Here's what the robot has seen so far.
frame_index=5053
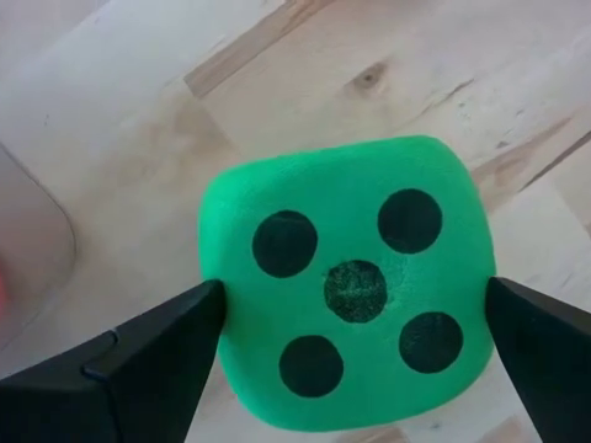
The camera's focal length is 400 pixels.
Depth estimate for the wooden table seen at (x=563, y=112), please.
approx. 6.4 inches
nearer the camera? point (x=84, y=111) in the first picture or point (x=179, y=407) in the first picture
point (x=179, y=407) in the first picture
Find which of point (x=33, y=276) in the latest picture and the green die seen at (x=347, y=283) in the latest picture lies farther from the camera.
point (x=33, y=276) in the latest picture
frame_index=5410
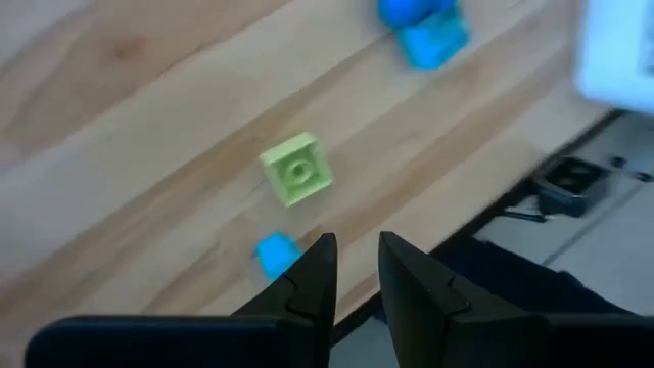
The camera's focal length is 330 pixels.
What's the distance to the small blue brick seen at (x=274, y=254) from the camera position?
approx. 8.3 inches
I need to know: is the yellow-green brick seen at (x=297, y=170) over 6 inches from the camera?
yes
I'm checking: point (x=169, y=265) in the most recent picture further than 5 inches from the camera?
yes
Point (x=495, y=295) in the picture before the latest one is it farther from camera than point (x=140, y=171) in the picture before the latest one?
no
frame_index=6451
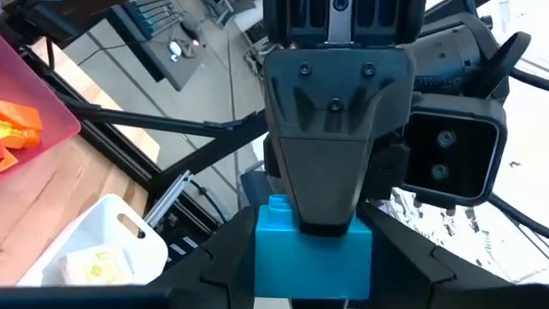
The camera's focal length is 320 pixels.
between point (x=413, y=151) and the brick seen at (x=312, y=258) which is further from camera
point (x=413, y=151)
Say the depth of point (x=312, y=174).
approx. 3.6 inches
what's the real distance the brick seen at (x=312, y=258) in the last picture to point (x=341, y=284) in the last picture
approx. 0.4 inches
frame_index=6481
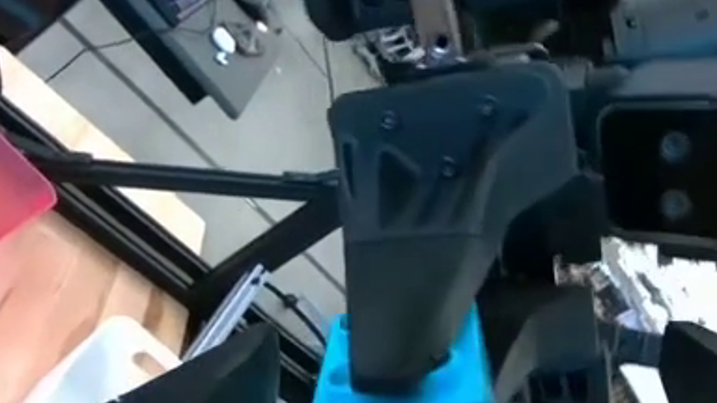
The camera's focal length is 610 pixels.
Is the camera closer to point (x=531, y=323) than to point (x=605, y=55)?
yes
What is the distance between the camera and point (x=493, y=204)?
approx. 5.0 inches
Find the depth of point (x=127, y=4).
approx. 38.6 inches
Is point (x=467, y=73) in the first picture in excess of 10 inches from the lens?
no
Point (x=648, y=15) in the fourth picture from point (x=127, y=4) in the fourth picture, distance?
approx. 36.4 inches
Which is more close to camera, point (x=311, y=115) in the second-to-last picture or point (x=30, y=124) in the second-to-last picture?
point (x=311, y=115) in the second-to-last picture
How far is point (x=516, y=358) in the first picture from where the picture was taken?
approx. 3.5 inches
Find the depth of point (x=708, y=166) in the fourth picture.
approx. 6.2 inches
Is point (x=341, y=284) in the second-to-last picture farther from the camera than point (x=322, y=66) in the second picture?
no
